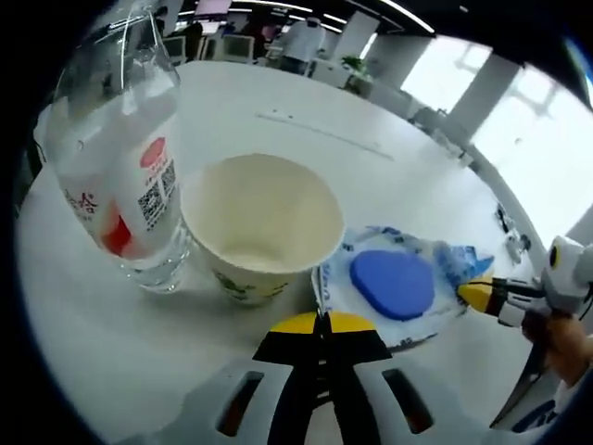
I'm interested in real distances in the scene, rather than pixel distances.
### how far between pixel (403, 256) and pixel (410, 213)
115 mm

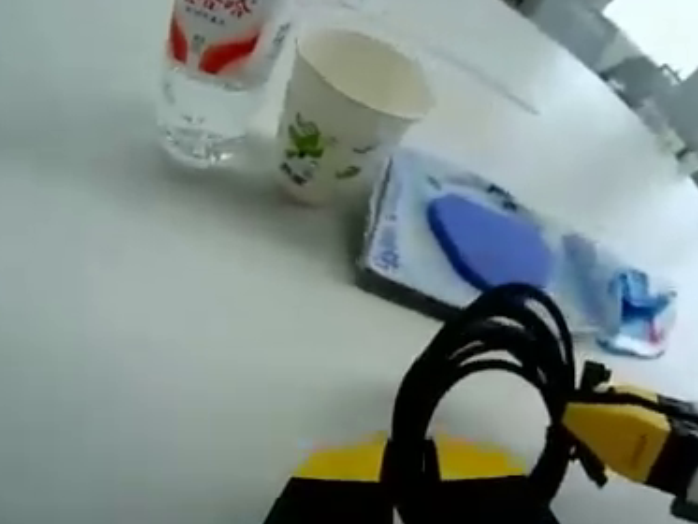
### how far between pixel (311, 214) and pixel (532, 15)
1949 mm

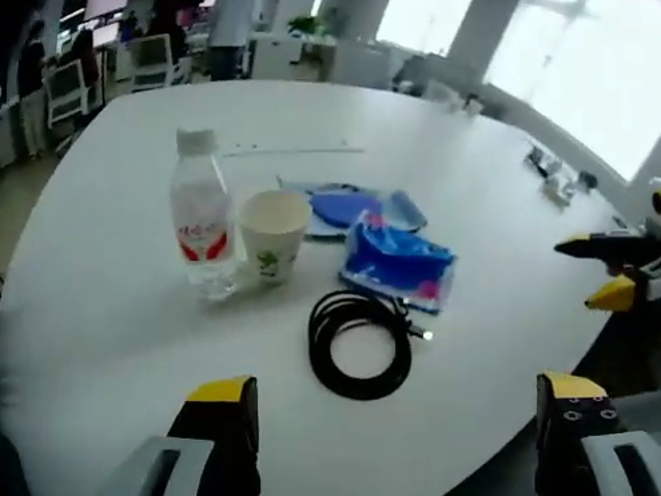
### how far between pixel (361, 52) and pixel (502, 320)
2180 mm

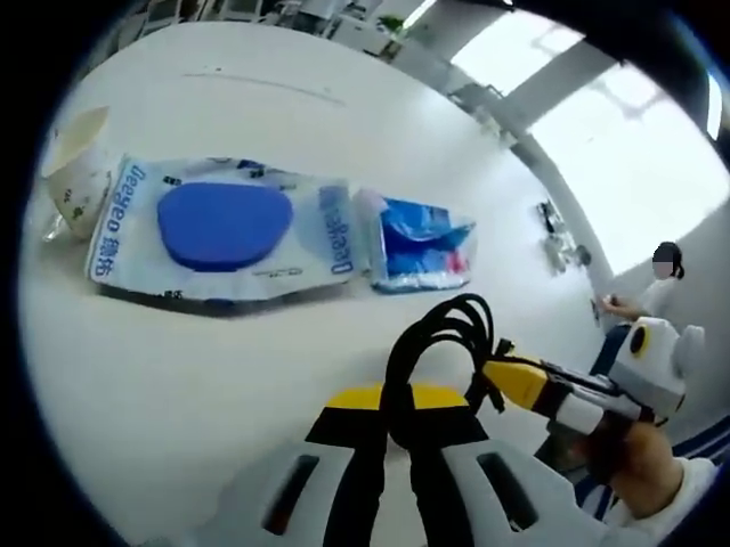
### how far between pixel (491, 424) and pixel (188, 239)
318 mm

